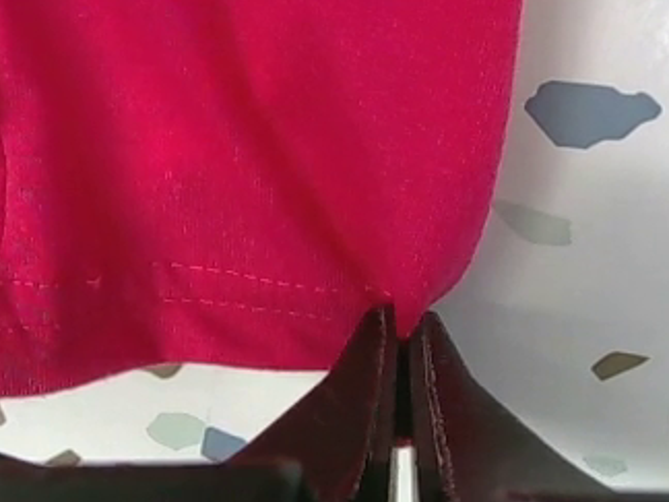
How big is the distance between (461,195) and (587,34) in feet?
0.099

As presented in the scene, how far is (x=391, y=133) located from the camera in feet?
0.403

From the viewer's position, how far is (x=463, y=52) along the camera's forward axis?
0.115 m

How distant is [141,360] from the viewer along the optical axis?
0.501 ft

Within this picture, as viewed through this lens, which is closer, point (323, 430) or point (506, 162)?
point (323, 430)

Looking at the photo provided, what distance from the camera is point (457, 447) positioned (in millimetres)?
84

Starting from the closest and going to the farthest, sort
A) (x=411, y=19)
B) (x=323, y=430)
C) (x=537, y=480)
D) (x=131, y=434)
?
1. (x=537, y=480)
2. (x=323, y=430)
3. (x=411, y=19)
4. (x=131, y=434)

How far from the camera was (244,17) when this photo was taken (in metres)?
0.122

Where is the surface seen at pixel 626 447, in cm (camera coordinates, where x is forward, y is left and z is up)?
(15.4, -5.7, -3.8)

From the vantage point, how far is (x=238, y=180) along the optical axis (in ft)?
0.432

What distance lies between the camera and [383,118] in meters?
0.123

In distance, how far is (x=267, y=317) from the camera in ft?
0.468

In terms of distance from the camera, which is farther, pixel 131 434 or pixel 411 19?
pixel 131 434

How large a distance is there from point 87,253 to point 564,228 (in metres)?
0.079

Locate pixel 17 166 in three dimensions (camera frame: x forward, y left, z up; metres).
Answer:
(0.130, 0.049, 0.013)

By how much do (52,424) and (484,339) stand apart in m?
0.101

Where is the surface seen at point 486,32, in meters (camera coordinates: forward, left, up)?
(0.113, -0.022, 0.031)

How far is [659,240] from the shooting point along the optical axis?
0.130 metres

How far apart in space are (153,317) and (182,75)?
45mm

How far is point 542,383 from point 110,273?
80mm

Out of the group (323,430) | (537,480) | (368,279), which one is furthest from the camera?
(368,279)

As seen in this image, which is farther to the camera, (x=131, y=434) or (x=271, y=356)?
(x=131, y=434)
